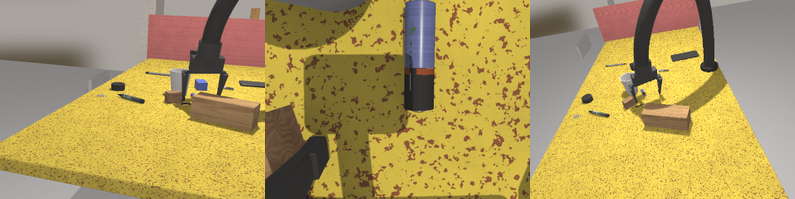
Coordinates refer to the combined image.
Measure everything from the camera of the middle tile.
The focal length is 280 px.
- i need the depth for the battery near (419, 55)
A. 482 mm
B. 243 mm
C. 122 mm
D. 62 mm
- C.
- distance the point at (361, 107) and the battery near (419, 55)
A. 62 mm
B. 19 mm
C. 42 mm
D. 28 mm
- C.
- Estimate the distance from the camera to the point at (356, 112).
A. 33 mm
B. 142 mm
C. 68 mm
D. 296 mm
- B.
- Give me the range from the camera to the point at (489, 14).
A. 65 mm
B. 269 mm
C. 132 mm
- C.
